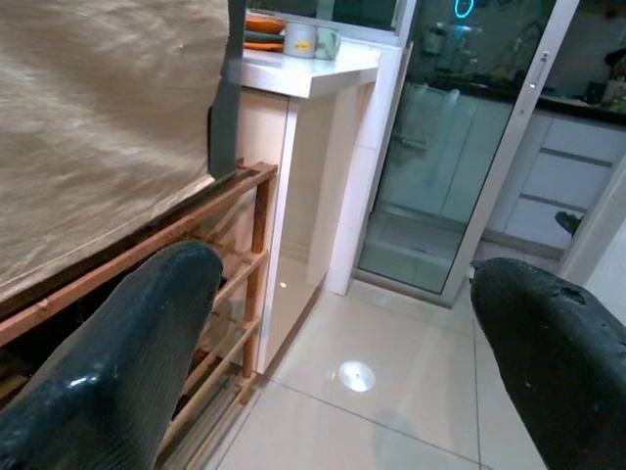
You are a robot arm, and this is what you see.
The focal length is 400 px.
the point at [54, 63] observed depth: 28.8 cm
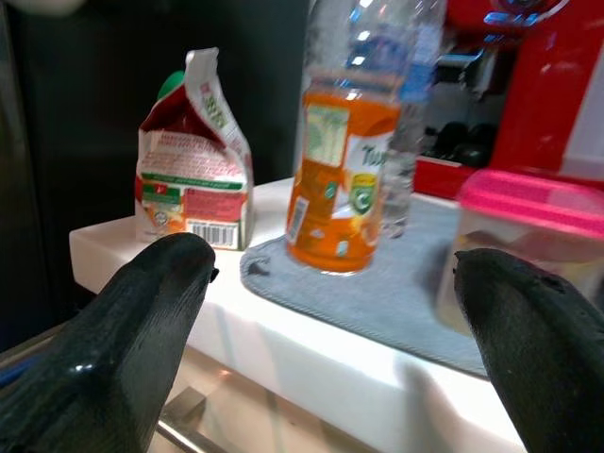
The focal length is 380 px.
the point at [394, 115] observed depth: 19.6 cm
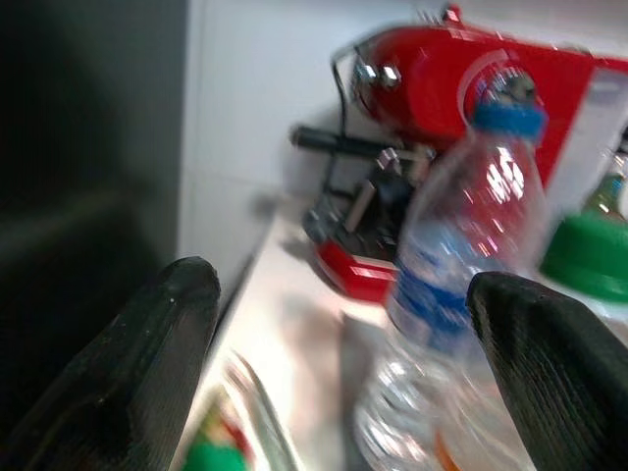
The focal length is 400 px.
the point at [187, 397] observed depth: 8.1 cm
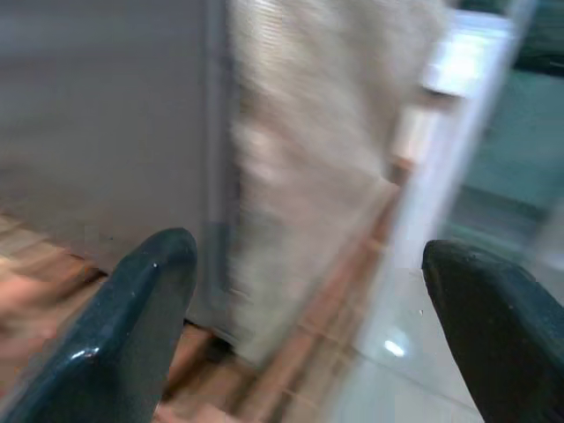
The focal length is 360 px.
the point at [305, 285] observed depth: 31.8 cm
